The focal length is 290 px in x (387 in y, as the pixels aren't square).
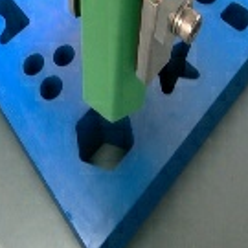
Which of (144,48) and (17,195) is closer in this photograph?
(144,48)

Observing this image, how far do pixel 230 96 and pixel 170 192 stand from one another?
7.8cm

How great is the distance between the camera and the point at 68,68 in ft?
0.756

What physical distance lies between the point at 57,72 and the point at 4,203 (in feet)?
0.309

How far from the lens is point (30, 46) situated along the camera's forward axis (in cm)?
24.2

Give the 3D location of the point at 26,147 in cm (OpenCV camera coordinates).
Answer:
(-7.0, 1.3, 20.3)

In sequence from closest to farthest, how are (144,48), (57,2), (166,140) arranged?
(144,48) → (166,140) → (57,2)

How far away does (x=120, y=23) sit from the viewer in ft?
0.386

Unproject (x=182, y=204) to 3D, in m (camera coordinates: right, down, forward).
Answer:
(0.046, 0.047, 0.234)

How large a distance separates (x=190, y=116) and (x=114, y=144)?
0.074m

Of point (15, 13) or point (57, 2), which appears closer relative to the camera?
point (57, 2)

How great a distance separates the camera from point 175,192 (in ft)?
0.783

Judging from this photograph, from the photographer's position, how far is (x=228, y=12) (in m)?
0.259

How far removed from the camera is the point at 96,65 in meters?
0.141

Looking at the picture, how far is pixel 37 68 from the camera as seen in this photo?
0.819ft

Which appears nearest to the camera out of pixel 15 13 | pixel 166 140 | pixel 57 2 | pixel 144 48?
pixel 144 48

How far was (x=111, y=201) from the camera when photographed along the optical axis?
7.33 inches

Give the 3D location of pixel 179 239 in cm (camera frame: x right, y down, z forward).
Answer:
(4.1, 6.4, 22.4)

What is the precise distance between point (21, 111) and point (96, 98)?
87 mm

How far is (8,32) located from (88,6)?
172mm

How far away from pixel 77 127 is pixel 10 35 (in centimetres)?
11.3

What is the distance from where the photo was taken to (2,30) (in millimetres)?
252

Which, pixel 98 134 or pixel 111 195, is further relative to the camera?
pixel 98 134
